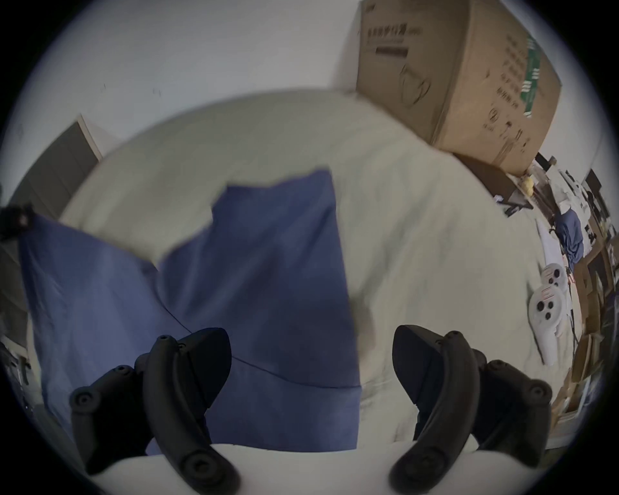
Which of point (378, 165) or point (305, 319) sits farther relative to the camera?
point (378, 165)

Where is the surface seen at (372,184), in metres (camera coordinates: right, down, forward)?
(0.081, -0.081, 0.217)

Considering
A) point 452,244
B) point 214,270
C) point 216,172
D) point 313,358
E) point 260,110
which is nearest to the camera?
point 313,358

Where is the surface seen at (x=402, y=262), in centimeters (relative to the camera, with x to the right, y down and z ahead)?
(8.7, 1.4, 15.8)

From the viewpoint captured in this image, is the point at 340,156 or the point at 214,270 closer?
the point at 214,270

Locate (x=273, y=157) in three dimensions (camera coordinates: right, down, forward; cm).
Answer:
(-5.4, -13.7, 25.1)

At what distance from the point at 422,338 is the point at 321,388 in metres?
0.079

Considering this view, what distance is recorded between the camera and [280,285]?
0.146 metres

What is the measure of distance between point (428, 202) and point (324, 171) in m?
0.145

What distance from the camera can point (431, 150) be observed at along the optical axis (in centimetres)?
29.7

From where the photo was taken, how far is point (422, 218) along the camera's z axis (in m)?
0.188

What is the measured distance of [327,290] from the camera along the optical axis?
0.473ft

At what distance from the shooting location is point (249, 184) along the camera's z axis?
0.215m

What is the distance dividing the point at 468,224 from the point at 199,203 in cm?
35.6

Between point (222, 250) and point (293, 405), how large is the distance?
0.143 metres

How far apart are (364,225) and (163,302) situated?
209mm

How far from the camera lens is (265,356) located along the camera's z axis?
4.58 inches

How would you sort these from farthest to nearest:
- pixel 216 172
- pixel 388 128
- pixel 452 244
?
pixel 388 128 > pixel 216 172 > pixel 452 244

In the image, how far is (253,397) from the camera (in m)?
0.099

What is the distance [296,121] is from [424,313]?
1.350 feet

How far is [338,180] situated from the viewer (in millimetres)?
220

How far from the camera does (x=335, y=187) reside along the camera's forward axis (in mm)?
211

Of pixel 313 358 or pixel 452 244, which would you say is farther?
pixel 452 244
